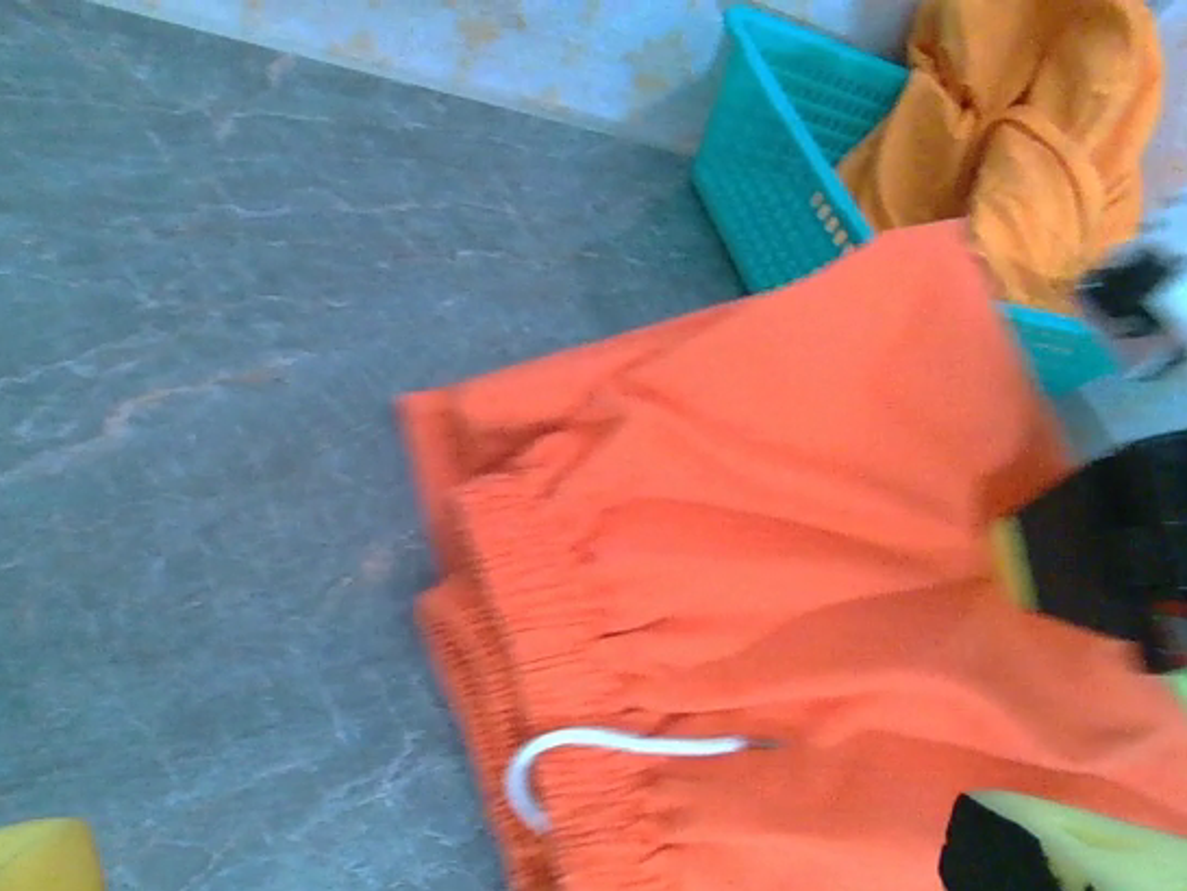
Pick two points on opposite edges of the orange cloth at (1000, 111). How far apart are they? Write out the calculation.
Real size ≈ 19.3 cm
Endpoints: (912, 67), (1141, 182)
Apparent size = √((1141 - 912)² + (182 - 67)²) = 256 px
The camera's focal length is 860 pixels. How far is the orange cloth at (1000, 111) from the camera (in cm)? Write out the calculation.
Distance = focal length · real size / apparent size = 860 · 19.3 / 256 = 64.8 cm
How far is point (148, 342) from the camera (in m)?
0.35
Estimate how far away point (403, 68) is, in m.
0.55
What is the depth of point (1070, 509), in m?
0.26
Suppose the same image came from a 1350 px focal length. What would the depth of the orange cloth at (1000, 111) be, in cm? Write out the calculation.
Distance = focal length · real size / apparent size = 1350 · 19.3 / 256 = 101.8 cm
